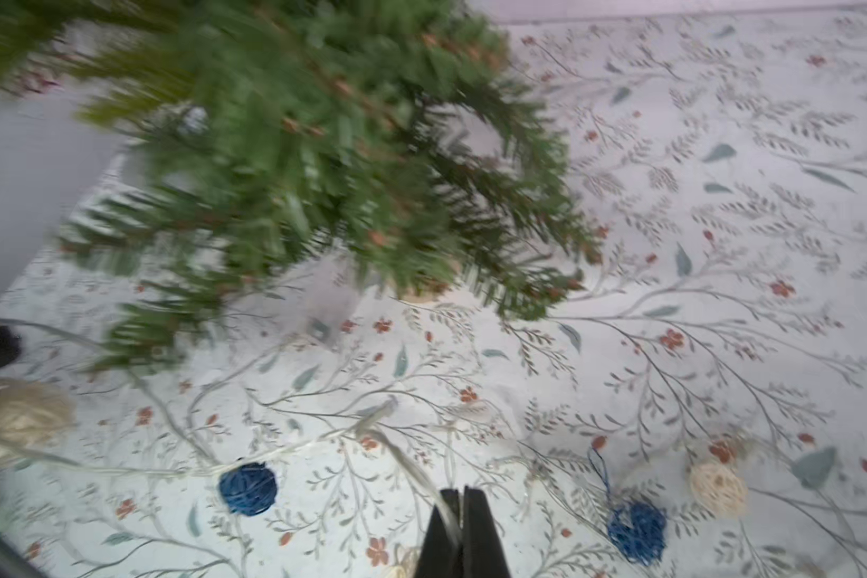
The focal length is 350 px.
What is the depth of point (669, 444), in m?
0.249
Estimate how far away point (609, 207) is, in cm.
33.1
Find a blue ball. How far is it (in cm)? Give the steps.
Position in the image: (248, 489)
Edge pixels: (223, 502), (276, 478)
Size in the image = √((276 - 223)² + (502 - 478)²) = 58 px
True size ≈ 4.8 cm
Distance = focal length · true size / size in the image = 350 · 4.8 / 58 = 29.0 cm
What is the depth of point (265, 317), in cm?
36.6
